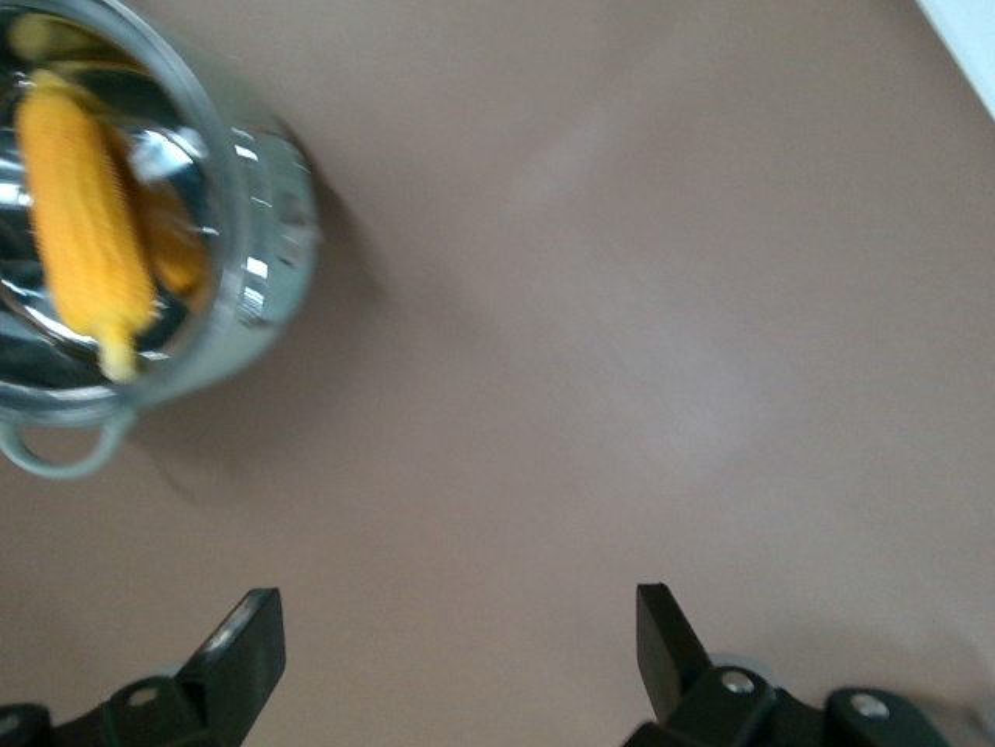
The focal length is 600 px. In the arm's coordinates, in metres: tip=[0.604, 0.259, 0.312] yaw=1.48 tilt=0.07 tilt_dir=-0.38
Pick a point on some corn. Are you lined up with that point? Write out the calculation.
Corn: pixel (98, 279)
Going straight down, the gripper lands at: (491, 378)
Offset right in the image: about -0.218 m
Offset up in the image: about 0.084 m
Image right, in the arm's axes = (cos(yaw), sin(yaw)) = (cos(1.48), sin(1.48)) = (0.091, 0.996)
Image up, in the arm's axes = (-sin(yaw), cos(yaw)) = (-0.996, 0.091)
Move = offset right * image right + offset up * image up = -0.218 * (0.091, 0.996) + 0.084 * (-0.996, 0.091) = (-0.104, -0.209) m
Target = tip + move = (0.604, 0.259) + (-0.104, -0.209) = (0.500, 0.050) m
Distance to move = sqrt((-0.104)^2 + (-0.209)^2) = 0.233 m
Lined up (within 0.02 m)? 0.233 >= 0.02, so no
